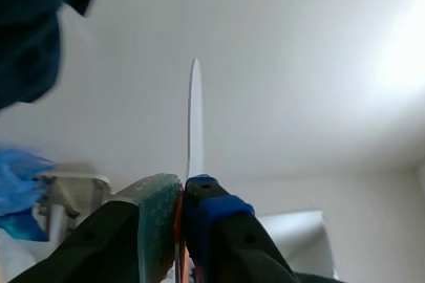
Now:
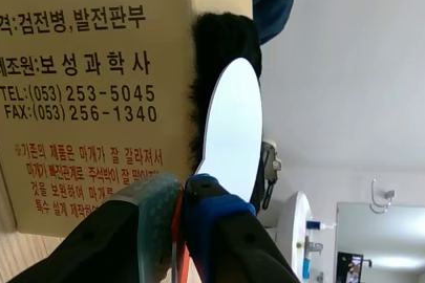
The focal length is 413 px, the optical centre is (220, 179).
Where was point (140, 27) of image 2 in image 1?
out of view
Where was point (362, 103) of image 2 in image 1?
[183, 130]
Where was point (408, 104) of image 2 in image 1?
[225, 127]
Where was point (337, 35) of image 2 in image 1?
[144, 69]
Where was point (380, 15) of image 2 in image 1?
[180, 49]
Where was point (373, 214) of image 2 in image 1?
hidden
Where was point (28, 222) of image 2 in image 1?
out of view
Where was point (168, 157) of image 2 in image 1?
out of view
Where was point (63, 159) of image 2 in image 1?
out of view
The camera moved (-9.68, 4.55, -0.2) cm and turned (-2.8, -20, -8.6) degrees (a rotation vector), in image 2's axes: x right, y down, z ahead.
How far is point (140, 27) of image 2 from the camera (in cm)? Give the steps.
Match in image 1: out of view, so can't triangulate
Depth ~ 13.9 cm
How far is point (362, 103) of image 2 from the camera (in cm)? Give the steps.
Match in image 1: (183, 130)
Lens distortion: small
Corrected for the turn = (183, 130) rotated by (2.8, 20, 8.6) degrees = (339, 113)
Disparity in x = 339 - 362 = -23 px
Pixels from centre = 339 - 220 = 119 px
Depth = (focal length * move right - pixels from centre * move ahead) / disparity = (413 * (-9.68) - 119 * (-0.2)) / (-23) = (-3997.84 - (-23.8)) / (-23) = -3974.04 / (-23) = 172.8 cm
